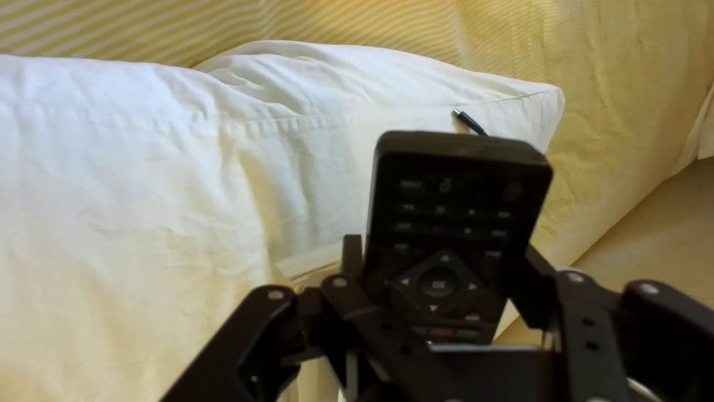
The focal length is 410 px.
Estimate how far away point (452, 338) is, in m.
0.152
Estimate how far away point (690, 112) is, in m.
1.266
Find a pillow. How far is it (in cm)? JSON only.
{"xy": [184, 173], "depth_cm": 24.4}
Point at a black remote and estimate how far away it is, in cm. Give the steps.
Position in the image: (459, 185)
Edges: (367, 228), (526, 246)
Apparent size = √((526 - 367)² + (246 - 228)²) = 160 px
Physical size ≈ 5.4 cm
Distance = focal length · physical size / apparent size = 410 · 5.4 / 160 = 13.8 cm
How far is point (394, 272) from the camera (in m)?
0.140
